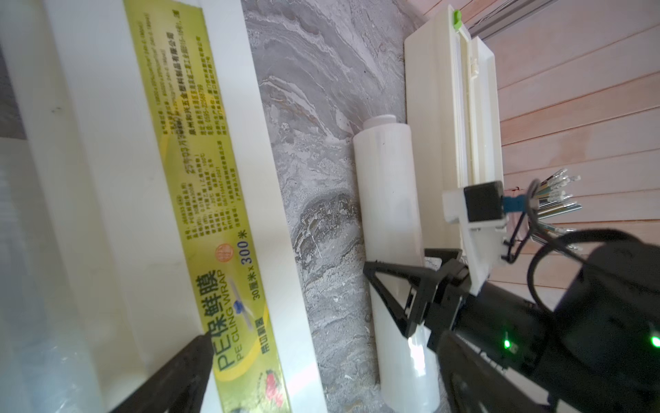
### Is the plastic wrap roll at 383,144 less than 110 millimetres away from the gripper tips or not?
no

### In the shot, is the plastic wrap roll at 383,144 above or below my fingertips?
In the shot, the plastic wrap roll at 383,144 is above the fingertips.

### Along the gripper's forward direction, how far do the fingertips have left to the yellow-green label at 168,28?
Looks like 5.6 centimetres.

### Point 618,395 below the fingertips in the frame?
Yes.

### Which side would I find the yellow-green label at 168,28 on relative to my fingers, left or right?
Going by the photo, left.

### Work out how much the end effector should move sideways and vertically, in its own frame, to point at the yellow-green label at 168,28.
Move 6.5 centimetres left and 10.8 centimetres up.

